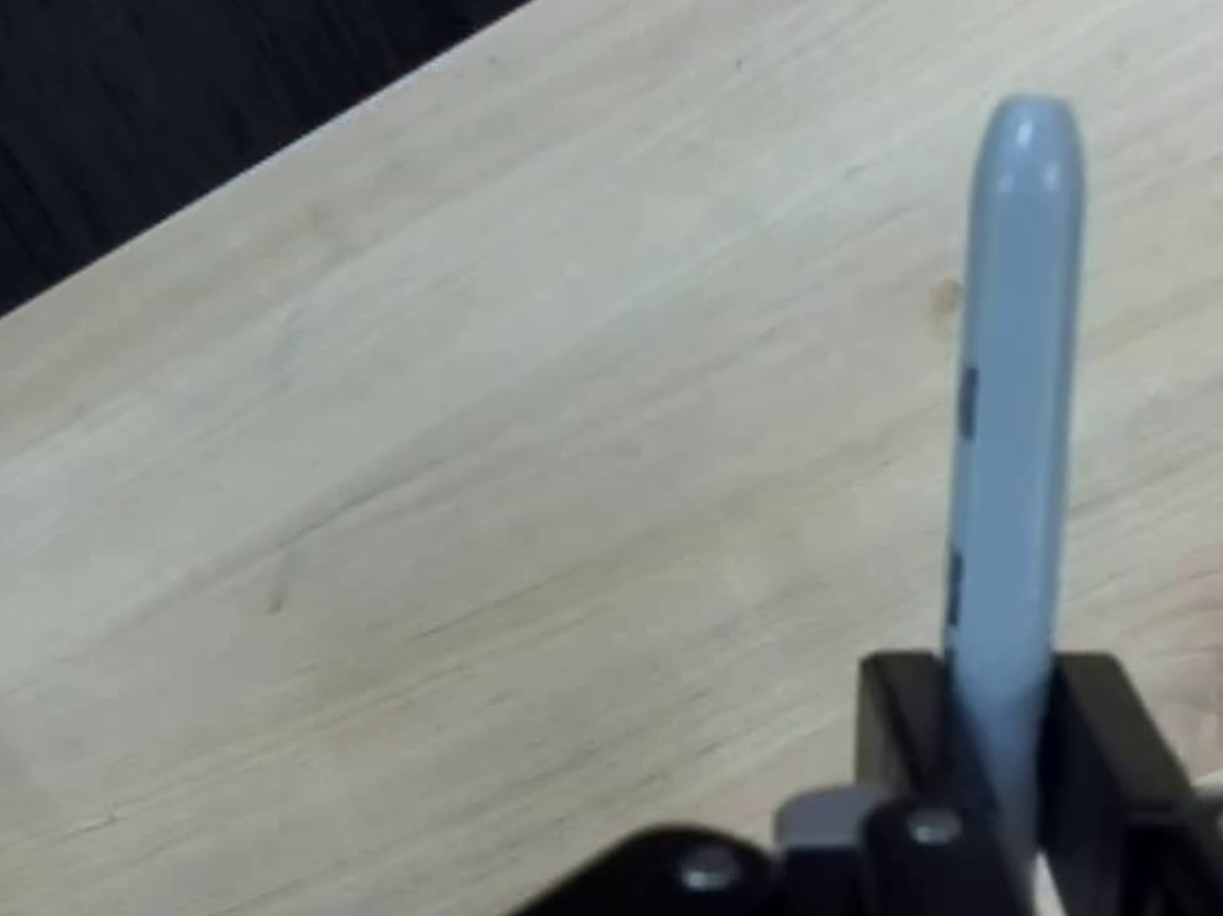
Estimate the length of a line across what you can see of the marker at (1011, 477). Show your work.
Actual span ≈ 1.1 cm
Edges: (952, 474), (1068, 480)
Span in the image = √((1068 − 952)² + (480 − 474)²) = 116 px
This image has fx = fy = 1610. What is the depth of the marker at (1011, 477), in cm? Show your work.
Distance = focal length × actual span / span in the image = 1610 × 1.1 / 116 = 15.3 cm
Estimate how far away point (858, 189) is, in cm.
30.3
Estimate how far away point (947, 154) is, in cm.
30.1
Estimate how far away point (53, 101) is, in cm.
118.6
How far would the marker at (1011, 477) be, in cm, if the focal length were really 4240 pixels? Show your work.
Distance = focal length × actual span / span in the image = 4240 × 1.1 / 116 = 40.2 cm
